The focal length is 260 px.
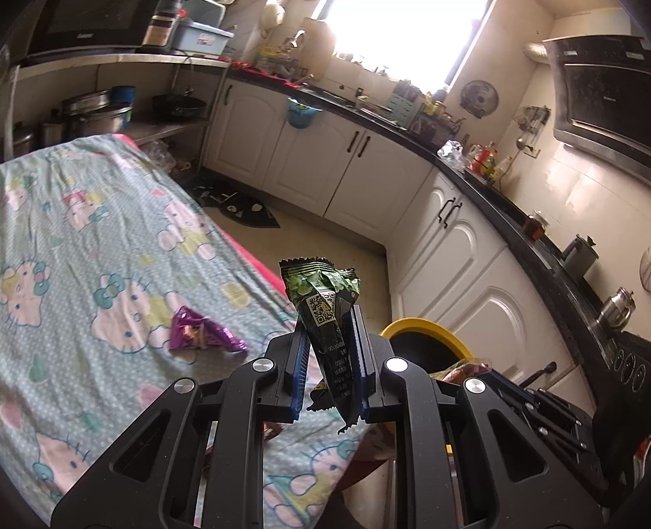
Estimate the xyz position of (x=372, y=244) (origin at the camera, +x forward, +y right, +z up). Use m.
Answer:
(1.584, 0.295, 0.127)

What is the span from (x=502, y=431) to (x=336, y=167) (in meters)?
1.41

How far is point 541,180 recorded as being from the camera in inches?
40.19

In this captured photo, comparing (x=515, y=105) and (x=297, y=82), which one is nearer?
(x=297, y=82)

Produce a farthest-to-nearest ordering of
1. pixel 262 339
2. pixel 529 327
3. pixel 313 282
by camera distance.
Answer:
pixel 529 327
pixel 262 339
pixel 313 282

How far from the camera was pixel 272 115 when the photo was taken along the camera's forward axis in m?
1.19

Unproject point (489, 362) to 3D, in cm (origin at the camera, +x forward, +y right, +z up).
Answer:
(47.7, 37.9, -22.9)

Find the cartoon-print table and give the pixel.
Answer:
(97, 249)

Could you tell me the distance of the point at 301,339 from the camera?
0.327 feet

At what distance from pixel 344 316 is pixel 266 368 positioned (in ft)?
0.14

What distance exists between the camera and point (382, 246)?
158.0 centimetres

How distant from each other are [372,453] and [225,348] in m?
0.36

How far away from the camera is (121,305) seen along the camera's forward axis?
0.659 feet

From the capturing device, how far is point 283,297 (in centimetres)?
30.9

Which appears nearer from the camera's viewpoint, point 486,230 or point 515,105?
point 486,230

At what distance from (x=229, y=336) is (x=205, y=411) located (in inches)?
6.78

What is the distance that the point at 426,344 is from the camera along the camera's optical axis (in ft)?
1.59

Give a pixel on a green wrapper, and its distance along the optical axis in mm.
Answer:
(326, 299), 108 mm

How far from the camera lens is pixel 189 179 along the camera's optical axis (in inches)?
51.29
